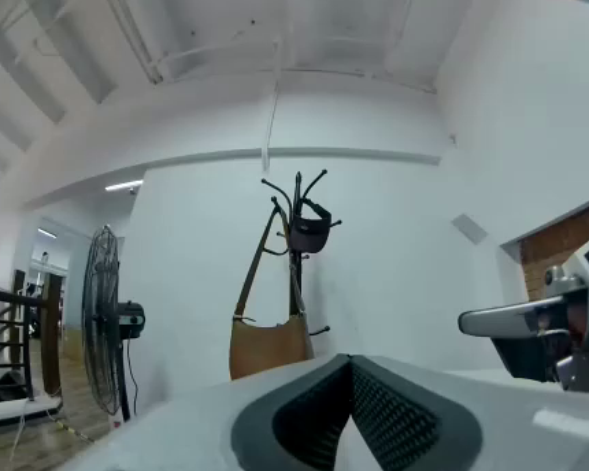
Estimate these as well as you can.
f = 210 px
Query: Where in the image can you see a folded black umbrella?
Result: This photo doesn't show any folded black umbrella.
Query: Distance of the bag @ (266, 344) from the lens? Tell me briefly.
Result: The range from the camera to the bag @ (266, 344) is 22.6 inches.
